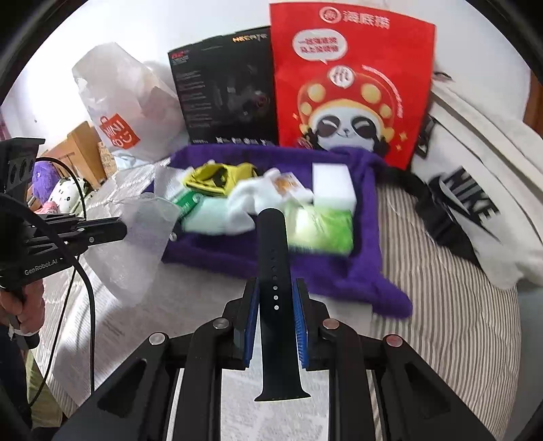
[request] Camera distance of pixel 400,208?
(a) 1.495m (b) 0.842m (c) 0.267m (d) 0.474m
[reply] c
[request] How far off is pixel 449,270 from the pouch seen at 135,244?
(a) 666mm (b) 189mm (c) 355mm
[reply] c
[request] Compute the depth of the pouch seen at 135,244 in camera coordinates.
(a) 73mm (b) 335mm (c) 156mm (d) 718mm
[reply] c
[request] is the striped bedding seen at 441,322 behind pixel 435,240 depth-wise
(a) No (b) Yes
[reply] a
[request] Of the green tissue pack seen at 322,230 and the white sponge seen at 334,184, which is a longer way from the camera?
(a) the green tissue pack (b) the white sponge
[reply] b
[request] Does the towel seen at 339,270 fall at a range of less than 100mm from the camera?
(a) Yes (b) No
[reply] b
